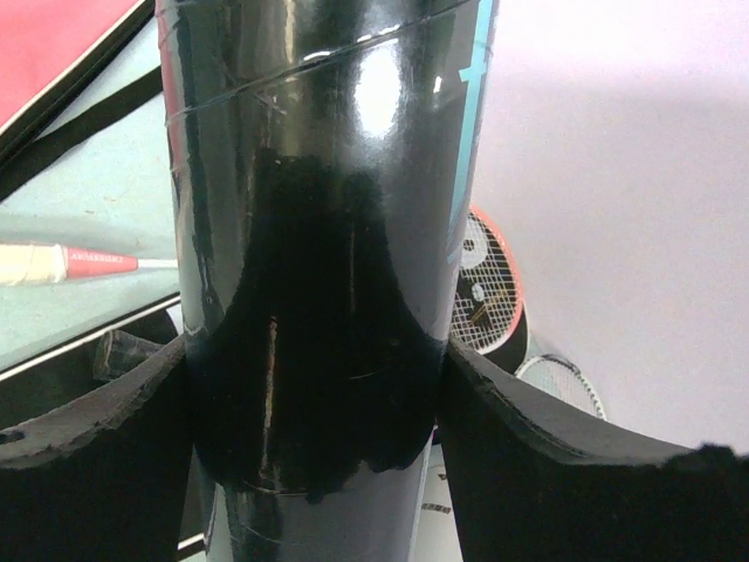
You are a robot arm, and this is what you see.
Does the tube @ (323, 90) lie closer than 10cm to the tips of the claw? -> yes
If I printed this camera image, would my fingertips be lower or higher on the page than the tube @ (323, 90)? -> lower
